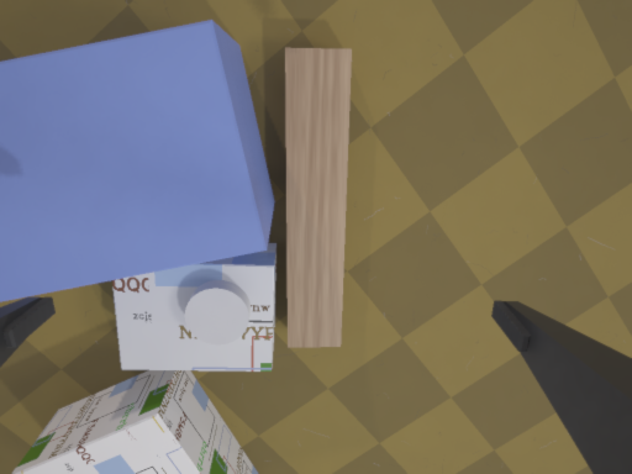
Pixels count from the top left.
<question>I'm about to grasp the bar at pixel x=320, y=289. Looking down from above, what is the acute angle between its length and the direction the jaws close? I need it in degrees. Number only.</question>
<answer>90</answer>
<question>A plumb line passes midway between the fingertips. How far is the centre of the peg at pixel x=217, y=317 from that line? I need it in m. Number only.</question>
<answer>0.051</answer>
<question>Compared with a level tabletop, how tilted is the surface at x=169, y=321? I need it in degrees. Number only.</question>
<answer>0</answer>
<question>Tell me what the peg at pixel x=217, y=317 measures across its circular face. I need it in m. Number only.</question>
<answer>0.027</answer>
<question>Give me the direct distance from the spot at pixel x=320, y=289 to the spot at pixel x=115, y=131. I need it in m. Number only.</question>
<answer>0.114</answer>
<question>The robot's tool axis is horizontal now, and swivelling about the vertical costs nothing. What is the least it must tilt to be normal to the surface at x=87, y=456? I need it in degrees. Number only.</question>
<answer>90</answer>
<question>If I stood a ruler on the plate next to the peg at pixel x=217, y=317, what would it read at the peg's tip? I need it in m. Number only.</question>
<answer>0.009</answer>
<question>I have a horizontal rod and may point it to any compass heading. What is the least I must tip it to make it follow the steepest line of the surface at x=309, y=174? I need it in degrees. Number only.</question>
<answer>0</answer>
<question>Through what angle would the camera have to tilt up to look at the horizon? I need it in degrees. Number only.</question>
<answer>71</answer>
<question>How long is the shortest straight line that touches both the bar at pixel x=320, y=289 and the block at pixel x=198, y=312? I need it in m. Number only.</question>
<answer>0.005</answer>
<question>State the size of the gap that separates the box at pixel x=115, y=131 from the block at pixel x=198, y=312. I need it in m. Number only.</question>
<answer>0.005</answer>
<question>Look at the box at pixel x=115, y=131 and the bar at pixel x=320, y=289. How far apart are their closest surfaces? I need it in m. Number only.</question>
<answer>0.006</answer>
